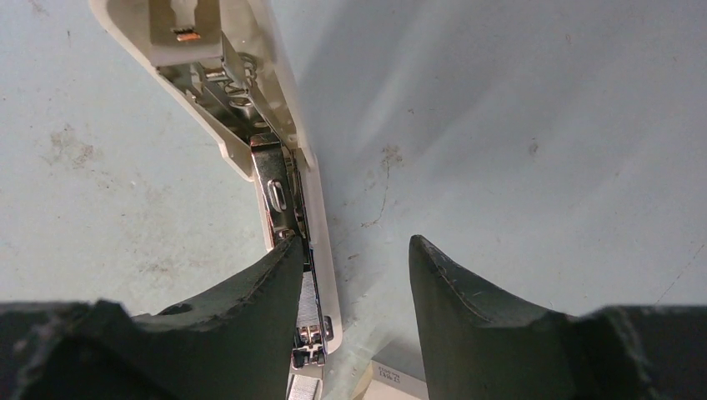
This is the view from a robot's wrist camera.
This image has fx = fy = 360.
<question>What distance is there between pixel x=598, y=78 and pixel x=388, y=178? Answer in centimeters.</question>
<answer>It's about 11.3 centimeters.</answer>
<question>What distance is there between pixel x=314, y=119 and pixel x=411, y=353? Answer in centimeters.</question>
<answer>It's about 13.0 centimeters.</answer>
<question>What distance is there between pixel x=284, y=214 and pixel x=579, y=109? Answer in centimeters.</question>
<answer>It's about 15.0 centimeters.</answer>
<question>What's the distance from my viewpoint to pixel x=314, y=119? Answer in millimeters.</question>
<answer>That's 168 millimeters.</answer>
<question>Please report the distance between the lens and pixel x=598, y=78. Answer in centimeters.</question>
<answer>I'd say 17.3 centimeters.</answer>
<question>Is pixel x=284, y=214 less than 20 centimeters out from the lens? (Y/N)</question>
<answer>Y</answer>
